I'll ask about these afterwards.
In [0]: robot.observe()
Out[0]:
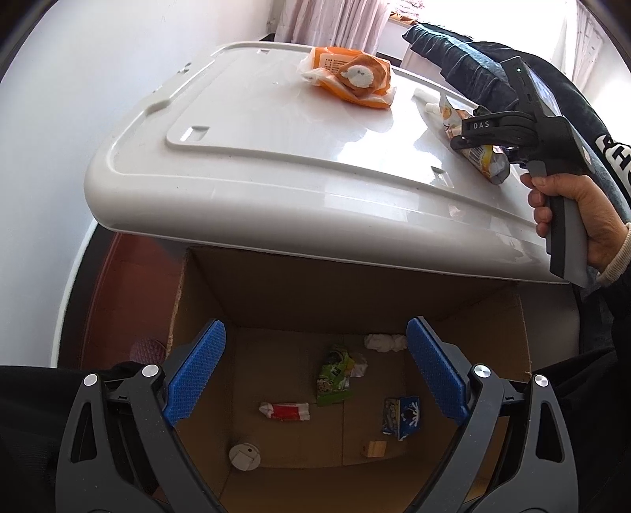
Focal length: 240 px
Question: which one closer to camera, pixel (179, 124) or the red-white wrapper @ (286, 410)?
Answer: Pixel (179, 124) sits closer.

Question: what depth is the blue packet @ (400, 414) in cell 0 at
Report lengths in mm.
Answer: The depth is 350 millimeters.

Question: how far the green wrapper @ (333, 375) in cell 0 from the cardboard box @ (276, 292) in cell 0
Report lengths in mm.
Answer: Just about 226 millimeters.

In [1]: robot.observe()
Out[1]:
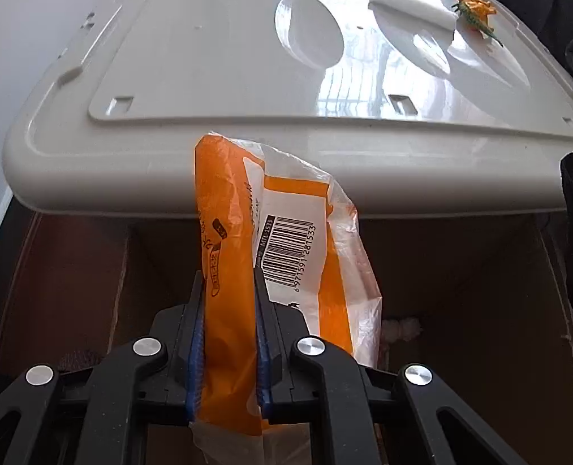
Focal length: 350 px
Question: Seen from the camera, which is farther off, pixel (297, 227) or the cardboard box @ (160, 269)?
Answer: That would be the cardboard box @ (160, 269).

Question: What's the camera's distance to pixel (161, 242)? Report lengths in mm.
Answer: The depth is 261 millimeters.

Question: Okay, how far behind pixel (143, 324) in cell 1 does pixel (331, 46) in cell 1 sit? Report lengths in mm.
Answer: 42 millimeters, approximately.

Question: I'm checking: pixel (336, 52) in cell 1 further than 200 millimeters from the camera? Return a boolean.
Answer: True

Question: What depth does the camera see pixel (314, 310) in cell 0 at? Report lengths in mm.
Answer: I'd say 305 millimeters.

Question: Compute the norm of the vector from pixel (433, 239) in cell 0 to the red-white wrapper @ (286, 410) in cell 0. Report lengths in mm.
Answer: Best guess: 354 millimeters.

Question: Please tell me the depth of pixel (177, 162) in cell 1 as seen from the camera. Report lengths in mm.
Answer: Around 200 millimeters.

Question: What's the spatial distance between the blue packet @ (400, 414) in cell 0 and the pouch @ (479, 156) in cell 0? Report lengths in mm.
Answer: Around 424 millimeters.

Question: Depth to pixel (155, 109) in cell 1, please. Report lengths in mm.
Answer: Pixel (155, 109) in cell 1 sits about 234 millimeters away.

